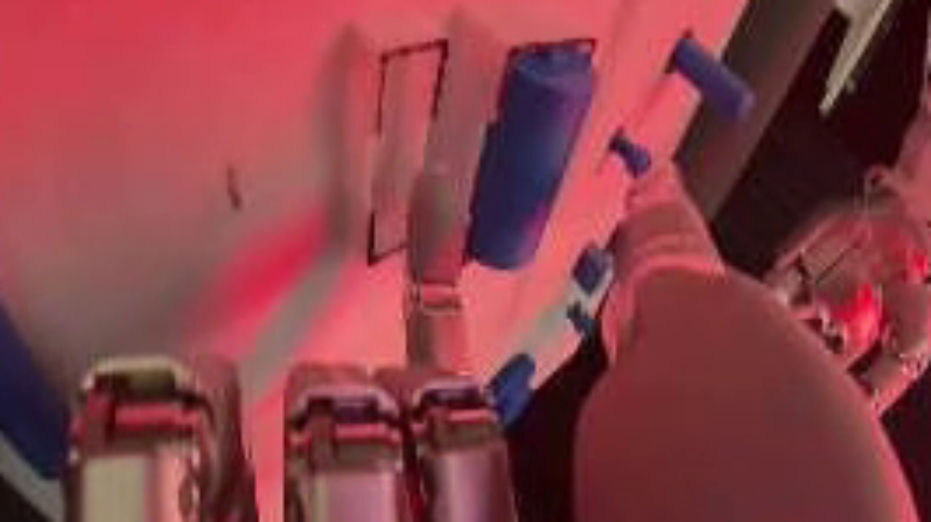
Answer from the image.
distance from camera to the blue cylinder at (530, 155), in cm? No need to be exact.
13 centimeters, roughly.

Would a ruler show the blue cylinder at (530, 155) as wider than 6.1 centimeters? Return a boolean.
false

